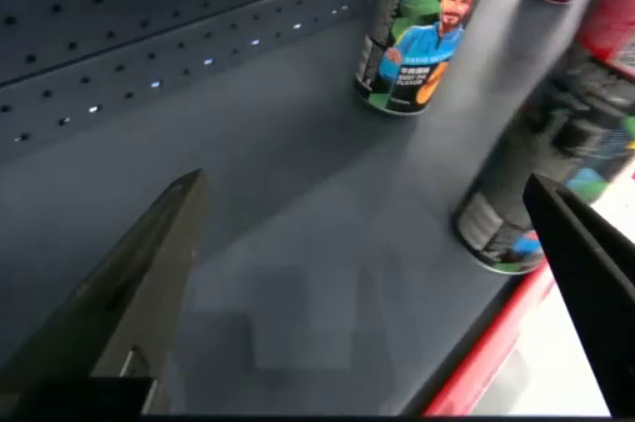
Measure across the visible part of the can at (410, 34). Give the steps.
True span ≈ 6.2 cm
Endpoints: (374, 21), (454, 50)
Span in the image = √((454 - 374)² + (50 - 21)²) = 85 px
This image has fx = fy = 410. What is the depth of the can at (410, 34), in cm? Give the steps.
Distance = focal length × true span / span in the image = 410 × 6.2 / 85 = 29.9 cm
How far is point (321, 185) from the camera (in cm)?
28.8
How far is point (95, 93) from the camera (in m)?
0.287
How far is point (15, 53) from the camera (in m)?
0.238
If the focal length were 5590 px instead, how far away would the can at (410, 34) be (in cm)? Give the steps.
Distance = focal length × true span / span in the image = 5590 × 6.2 / 85 = 407.7 cm
